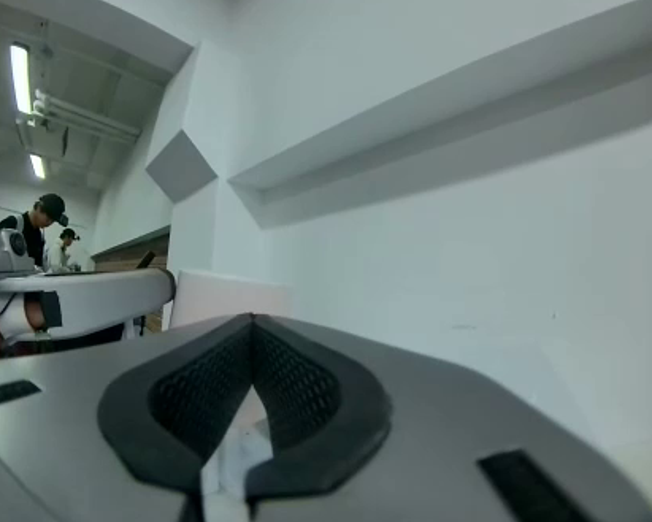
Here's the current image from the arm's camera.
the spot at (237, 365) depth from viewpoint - 10 centimetres
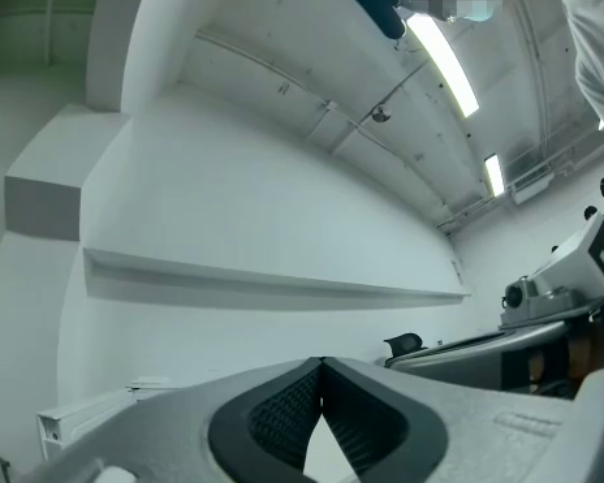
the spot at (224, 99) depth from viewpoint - 160 centimetres
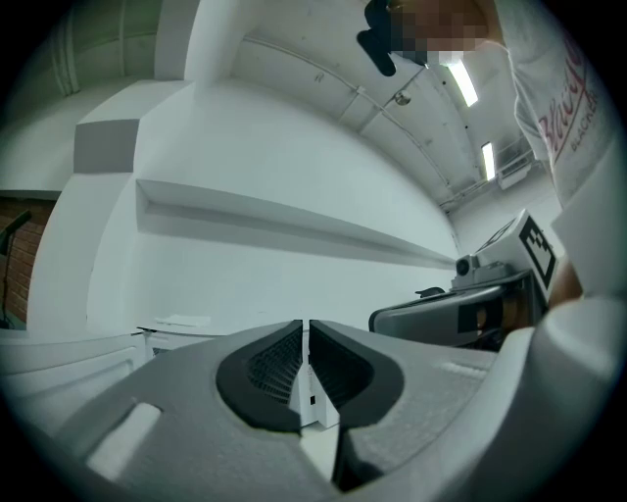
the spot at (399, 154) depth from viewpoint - 194 centimetres
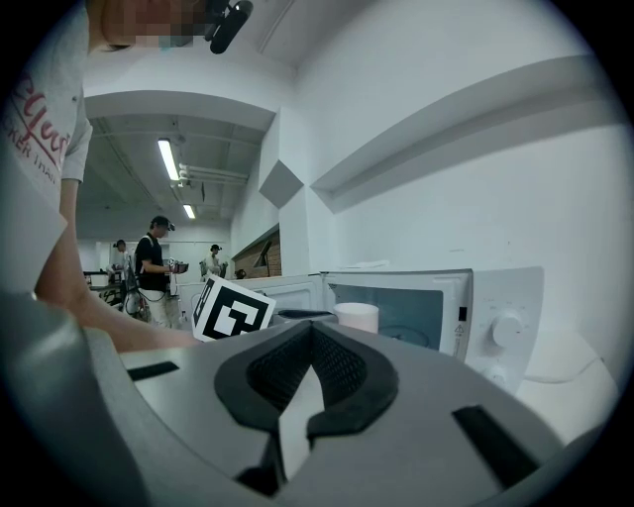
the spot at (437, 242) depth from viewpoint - 44 centimetres
